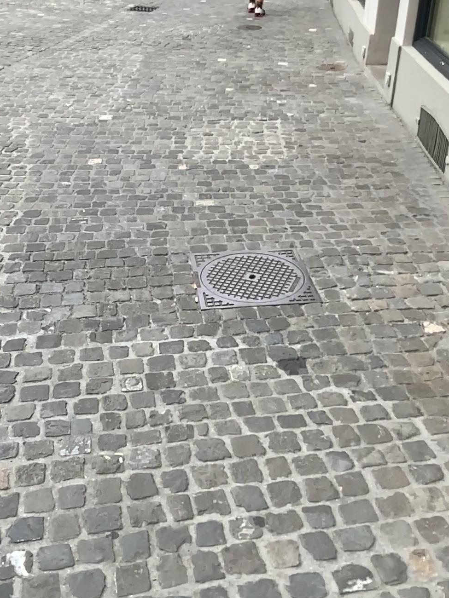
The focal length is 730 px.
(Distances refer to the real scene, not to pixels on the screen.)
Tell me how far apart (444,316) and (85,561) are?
5.85ft

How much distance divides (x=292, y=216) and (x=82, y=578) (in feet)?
7.94

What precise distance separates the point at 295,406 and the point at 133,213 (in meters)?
1.76

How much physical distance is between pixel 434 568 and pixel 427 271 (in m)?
1.69

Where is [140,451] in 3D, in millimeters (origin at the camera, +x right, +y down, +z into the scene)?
(-258, 466, 2272)

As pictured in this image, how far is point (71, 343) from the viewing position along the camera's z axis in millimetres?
2787

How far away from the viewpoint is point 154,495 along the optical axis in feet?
6.92

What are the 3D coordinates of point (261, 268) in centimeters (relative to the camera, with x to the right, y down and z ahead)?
(17, -14, 336)

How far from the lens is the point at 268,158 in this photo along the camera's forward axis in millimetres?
4634

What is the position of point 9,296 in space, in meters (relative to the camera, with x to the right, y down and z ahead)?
(-0.92, -0.01, 3.09)

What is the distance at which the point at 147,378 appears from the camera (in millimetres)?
2603

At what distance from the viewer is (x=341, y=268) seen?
11.1 ft

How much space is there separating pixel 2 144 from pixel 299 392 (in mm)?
3131

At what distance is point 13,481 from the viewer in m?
2.13

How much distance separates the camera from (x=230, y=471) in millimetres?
2200

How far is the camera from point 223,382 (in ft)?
8.52

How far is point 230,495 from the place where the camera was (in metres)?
2.12

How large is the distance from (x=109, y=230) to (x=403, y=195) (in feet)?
5.44
